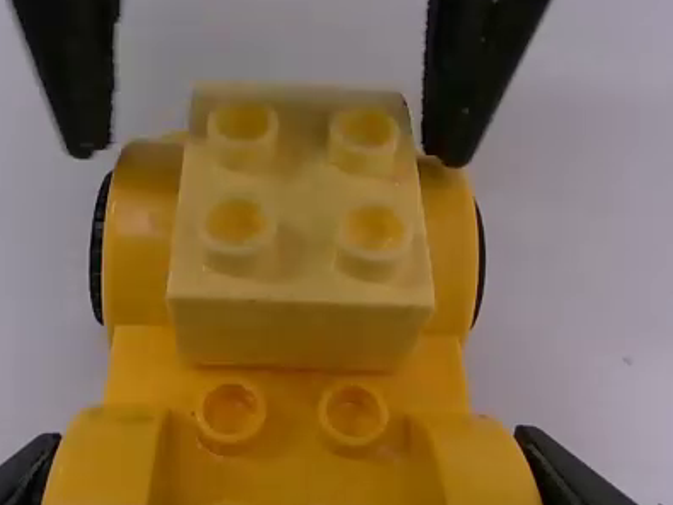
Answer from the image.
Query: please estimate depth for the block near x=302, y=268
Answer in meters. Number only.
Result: 0.082
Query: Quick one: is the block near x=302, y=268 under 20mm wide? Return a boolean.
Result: false
